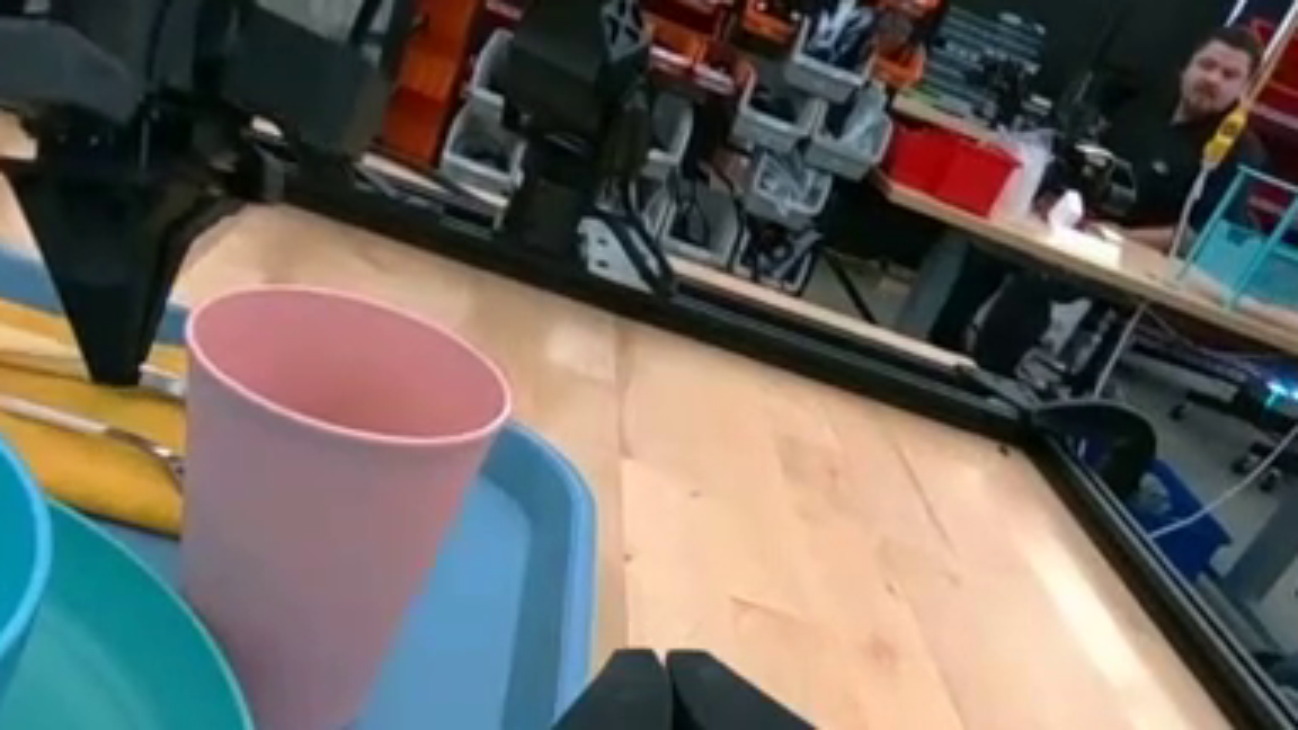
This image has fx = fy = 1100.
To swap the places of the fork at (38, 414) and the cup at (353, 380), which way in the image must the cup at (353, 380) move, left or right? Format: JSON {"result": "left"}
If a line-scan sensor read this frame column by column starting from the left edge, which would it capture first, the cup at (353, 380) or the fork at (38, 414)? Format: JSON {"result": "the fork"}
